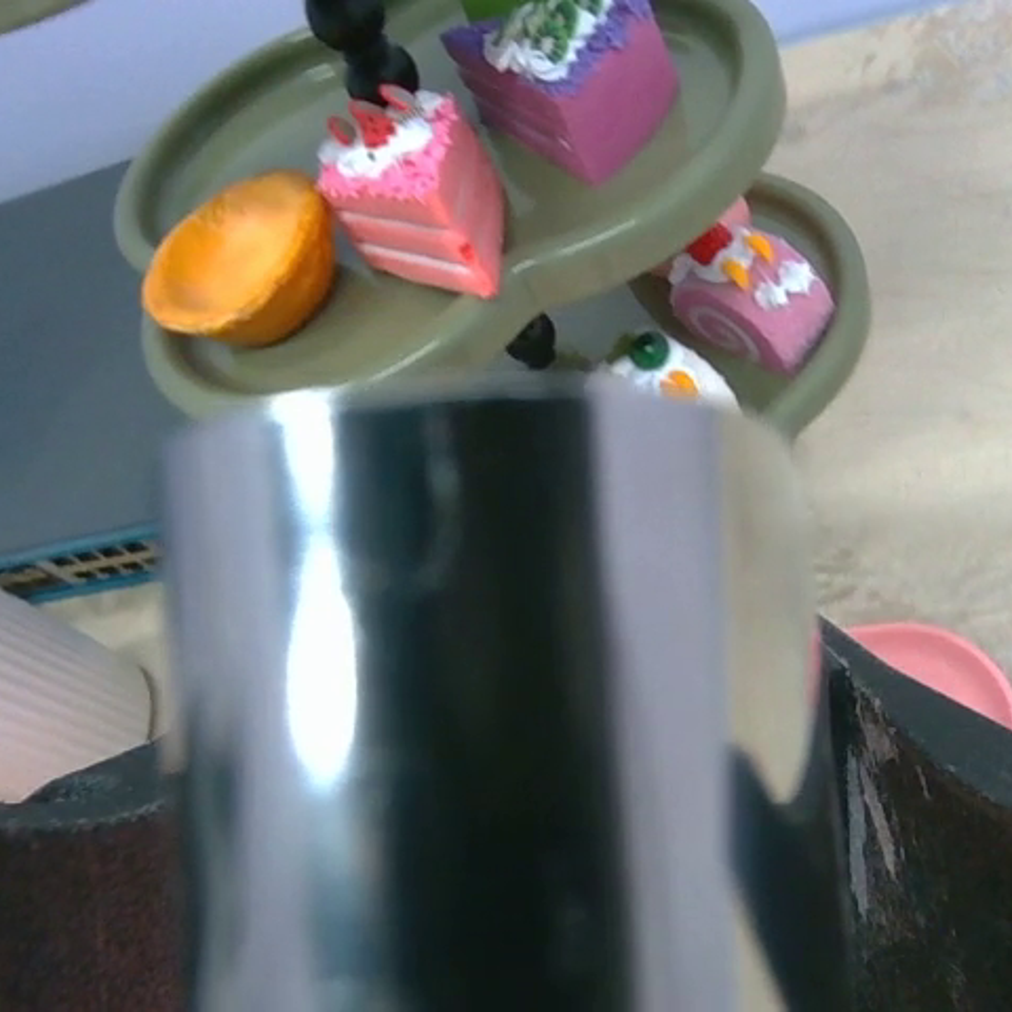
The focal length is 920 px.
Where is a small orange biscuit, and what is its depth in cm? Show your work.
Location: (239, 275)
Edge pixels: (167, 328), (328, 208)
Span in the image = √((328 − 167)² + (328 − 208)²) = 201 px
Actual span ≈ 5.7 cm
Depth = focal length × actual span ÷ span in the image = 920 × 5.7 ÷ 201 = 26.1 cm
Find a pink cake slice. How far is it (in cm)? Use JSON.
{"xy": [407, 173], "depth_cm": 23.2}
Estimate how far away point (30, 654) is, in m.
0.34
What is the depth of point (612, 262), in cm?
24.8
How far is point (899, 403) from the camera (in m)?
0.36
